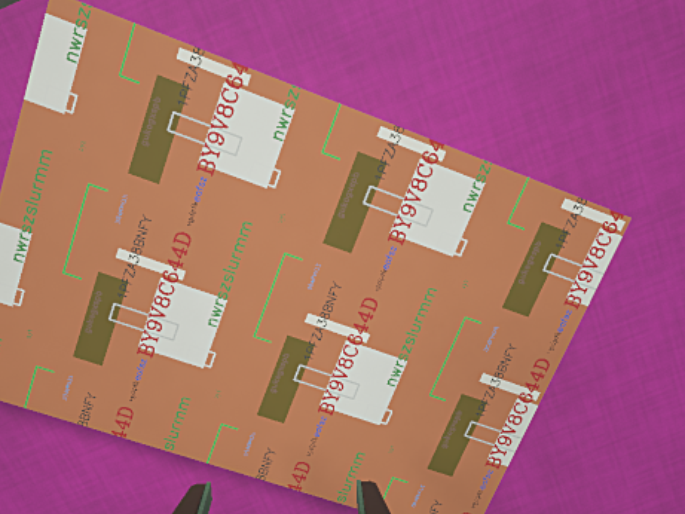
Of the spot at (580, 477) and the book seen at (271, 277), the one farther from the camera is the spot at (580, 477).
From the lens, the spot at (364, 456) is about 22.7 centimeters away.
From the lens, the spot at (412, 109) is about 21.3 centimeters away.
